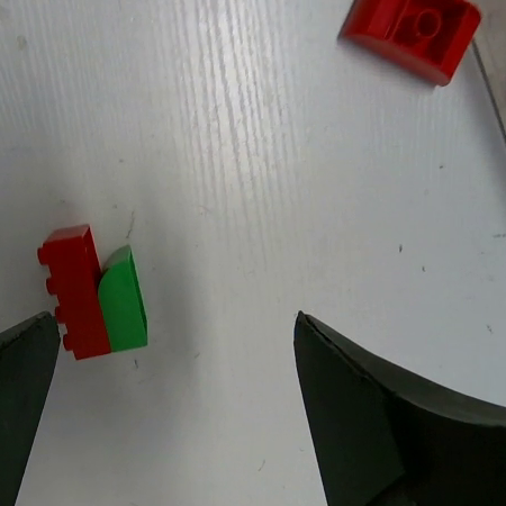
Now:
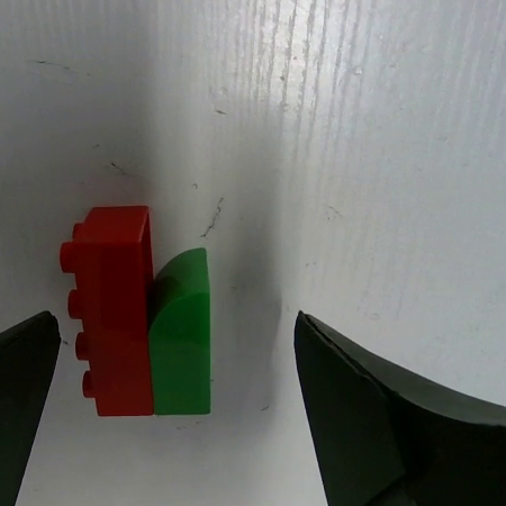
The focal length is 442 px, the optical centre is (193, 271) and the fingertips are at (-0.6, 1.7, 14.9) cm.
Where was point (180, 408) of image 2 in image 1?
[128, 345]
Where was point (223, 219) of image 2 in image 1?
[137, 225]
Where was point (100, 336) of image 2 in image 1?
[71, 307]
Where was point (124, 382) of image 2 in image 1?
[89, 334]
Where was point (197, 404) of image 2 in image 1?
[138, 340]
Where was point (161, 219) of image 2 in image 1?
[98, 230]
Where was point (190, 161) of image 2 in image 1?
[109, 192]
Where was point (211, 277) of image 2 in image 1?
[137, 263]
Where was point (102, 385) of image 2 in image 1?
[76, 339]
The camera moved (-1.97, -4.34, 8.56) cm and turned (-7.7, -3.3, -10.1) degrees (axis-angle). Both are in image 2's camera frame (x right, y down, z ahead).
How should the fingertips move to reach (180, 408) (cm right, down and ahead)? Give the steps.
Match in image 1: (128, 345)
Lens distortion: small
Without the rotation = (128, 345) rotated by (7.7, 3.3, 10.1) degrees = (148, 275)
Disparity in y = 275 − 408 = -133 px
Pixels from centre = 275 − 271 = 4 px
Depth = (focal length × move down − pixels from centre × move ahead) / disparity = (442 × (-4.34) − 4 × 8.56) / (-133) = (-1918.28 − 34.24) / (-133) = -1952.52 / (-133) = 14.7 cm
Right of the camera = (x − centre x) × depth / focal length = (180 − 193) × 14.7 / 442 = -0.4 cm
Down from the camera = (y − centre y) × depth / focal length = (408 − 271) × 14.7 / 442 = 4.6 cm
Offset = (right, down, depth) − fingertips = (-0.4, 4.6, 14.7) − (-0.6, 1.7, 14.9) = (0.2, 2.9, -0.2) cm
Between the fingers? maybe
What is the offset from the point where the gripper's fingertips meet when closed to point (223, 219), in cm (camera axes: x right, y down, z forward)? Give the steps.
Match in image 1: (137, 225)
Lens distortion: small
Without the rotation = (137, 225) rotated by (7.7, 3.3, 10.1) degrees = (176, 157)
Disparity in y = 157 − 219 = -62 px
Pixels from centre = 157 − 271 = -114 px
Depth = (focal length × move down − pixels from centre × move ahead) / disparity = (442 × (-4.34) − (-114) × 8.56) / (-62) = (-1918.28 − (-975.84)) / (-62) = -942.44 / (-62) = 15.2 cm
Right of the camera = (x − centre x) × depth / focal length = (223 − 193) × 15.2 / 442 = 1.0 cm
Down from the camera = (y − centre y) × depth / focal length = (219 − 271) × 15.2 / 442 = -1.8 cm
Offset = (right, down, depth) − fingertips = (1.0, -1.8, 15.2) − (-0.6, 1.7, 14.9) = (1.6, -3.5, 0.3) cm
Between the fingers? no
